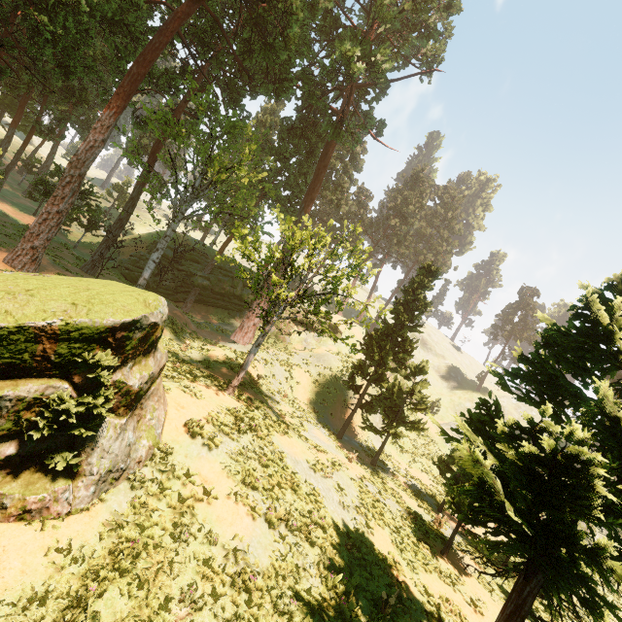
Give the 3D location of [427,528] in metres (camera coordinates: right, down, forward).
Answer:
(6.50, 12.16, 17.41)

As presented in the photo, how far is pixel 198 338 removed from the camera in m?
26.1

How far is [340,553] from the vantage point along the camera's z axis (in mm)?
11086

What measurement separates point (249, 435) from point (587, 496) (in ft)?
35.8

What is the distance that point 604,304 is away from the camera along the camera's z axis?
8.51 m

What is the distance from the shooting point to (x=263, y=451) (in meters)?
12.9

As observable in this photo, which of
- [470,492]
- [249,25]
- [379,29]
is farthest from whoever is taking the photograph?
[249,25]

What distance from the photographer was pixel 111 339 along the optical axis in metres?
7.23

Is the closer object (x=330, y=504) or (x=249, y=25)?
(x=330, y=504)

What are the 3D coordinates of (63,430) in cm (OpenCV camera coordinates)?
(-579, 279, 729)

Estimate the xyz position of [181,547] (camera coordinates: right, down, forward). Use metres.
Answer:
(-3.31, 6.03, 7.93)

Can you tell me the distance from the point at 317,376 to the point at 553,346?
22.6m

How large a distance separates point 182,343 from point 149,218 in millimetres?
59380

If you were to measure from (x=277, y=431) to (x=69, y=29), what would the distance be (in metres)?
23.8

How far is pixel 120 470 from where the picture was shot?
328 inches

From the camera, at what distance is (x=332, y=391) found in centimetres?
2953

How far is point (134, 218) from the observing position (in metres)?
65.2

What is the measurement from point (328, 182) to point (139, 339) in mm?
45983

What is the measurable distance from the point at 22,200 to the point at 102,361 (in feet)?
169

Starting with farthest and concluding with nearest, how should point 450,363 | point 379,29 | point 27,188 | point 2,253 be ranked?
point 450,363, point 27,188, point 379,29, point 2,253

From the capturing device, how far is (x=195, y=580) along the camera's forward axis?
7.50 m

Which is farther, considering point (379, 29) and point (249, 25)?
point (249, 25)
